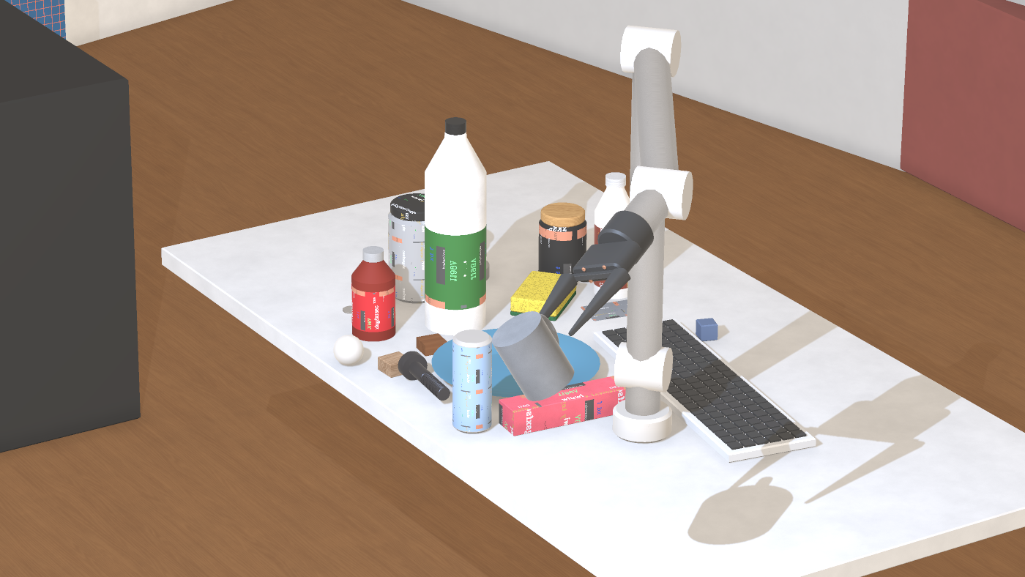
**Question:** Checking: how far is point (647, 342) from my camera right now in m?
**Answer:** 4.9

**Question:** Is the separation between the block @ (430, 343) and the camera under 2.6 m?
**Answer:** no

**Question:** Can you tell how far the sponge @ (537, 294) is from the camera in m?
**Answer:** 5.4

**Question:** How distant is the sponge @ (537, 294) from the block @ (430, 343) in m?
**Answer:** 0.2

